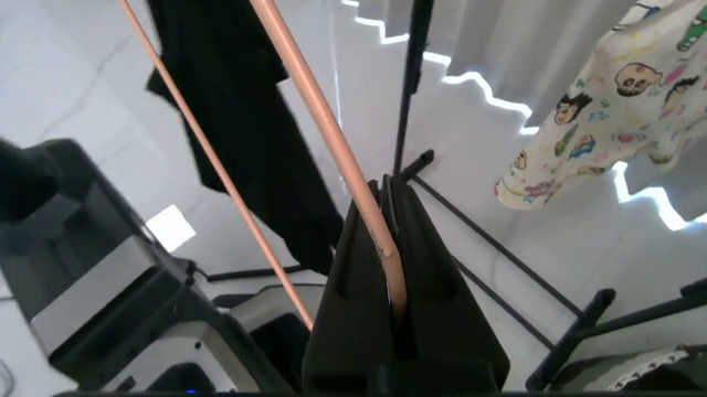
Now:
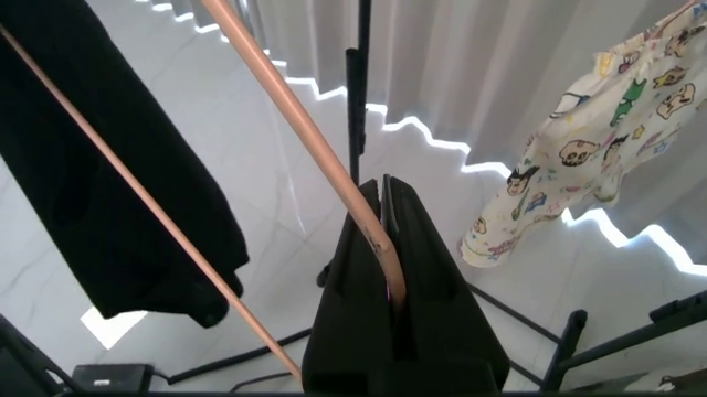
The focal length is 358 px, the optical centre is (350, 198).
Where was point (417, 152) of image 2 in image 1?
[473, 109]
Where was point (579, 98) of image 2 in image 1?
[648, 10]
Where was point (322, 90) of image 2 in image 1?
[388, 34]
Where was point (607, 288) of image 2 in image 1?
[646, 273]
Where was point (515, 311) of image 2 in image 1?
[542, 277]
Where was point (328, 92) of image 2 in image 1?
[394, 37]
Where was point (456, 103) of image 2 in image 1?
[524, 61]
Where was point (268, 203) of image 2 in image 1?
[318, 137]
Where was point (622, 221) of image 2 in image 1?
[681, 210]
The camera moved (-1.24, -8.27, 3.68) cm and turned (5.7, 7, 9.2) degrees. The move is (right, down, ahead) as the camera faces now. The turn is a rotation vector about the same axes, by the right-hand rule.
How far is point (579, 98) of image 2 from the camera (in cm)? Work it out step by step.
In image 1: (648, 10)
Lens distortion: small
With the camera's turn undone = (648, 10) rotated by (-5.7, -7, -9.2) degrees = (543, 30)
Parallax in y = 30 - 98 = -68 px
Pixels from centre = 30 - 198 = -168 px
Depth = (focal length * move down - pixels from centre * move ahead) / parallax = (358 * (-8.27) - (-168) * 3.68) / (-68) = (-2960.66 - (-618.24)) / (-68) = -2342.42 / (-68) = 34.4 cm
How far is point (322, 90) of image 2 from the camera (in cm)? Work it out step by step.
In image 1: (388, 34)
Lens distortion: small
With the camera's turn undone = (388, 34) rotated by (-5.7, -7, -9.2) degrees = (321, 75)
Parallax in y = 75 - 90 = -15 px
Pixels from centre = 75 - 198 = -123 px
Depth = (focal length * move down - pixels from centre * move ahead) / parallax = (358 * (-8.27) - (-123) * 3.68) / (-15) = (-2960.66 - (-452.64)) / (-15) = -2508.02 / (-15) = 167.2 cm
